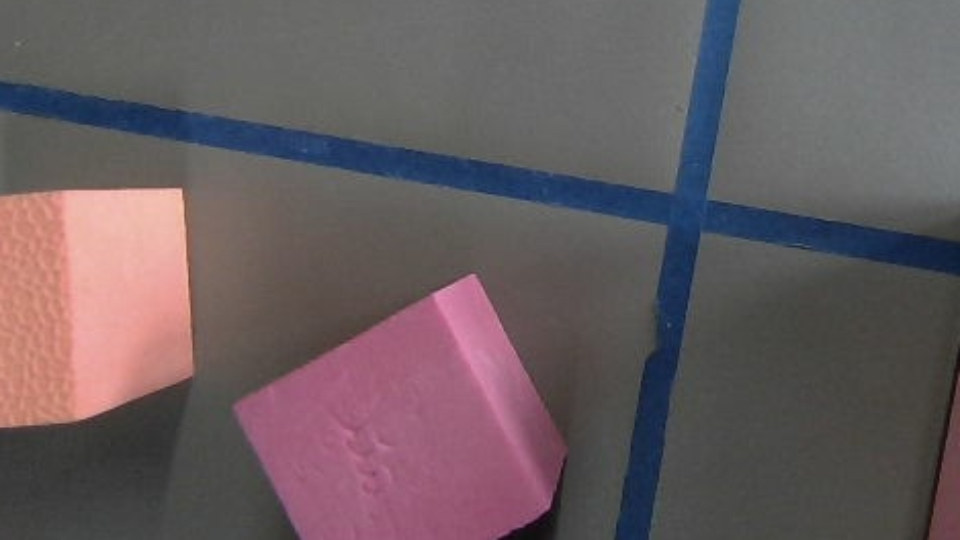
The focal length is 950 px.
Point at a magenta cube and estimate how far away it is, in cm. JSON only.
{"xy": [412, 446], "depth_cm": 23.7}
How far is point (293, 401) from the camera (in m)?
0.240
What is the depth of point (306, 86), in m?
0.302
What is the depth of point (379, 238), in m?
0.298
